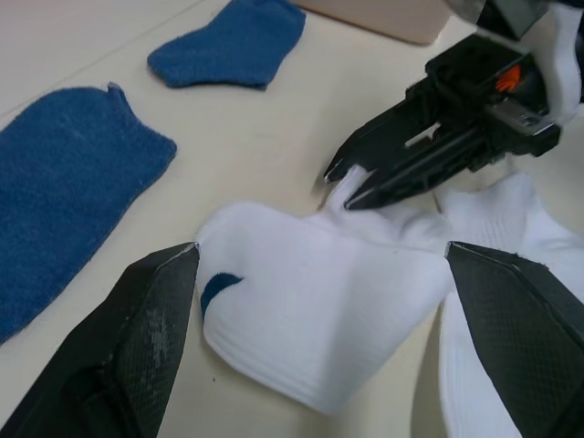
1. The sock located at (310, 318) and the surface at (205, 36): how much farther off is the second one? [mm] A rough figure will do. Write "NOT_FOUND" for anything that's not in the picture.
About 139 millimetres.
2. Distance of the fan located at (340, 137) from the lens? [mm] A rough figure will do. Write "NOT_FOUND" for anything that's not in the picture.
NOT_FOUND
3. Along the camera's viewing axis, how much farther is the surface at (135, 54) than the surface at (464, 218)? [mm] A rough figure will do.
About 66 millimetres.
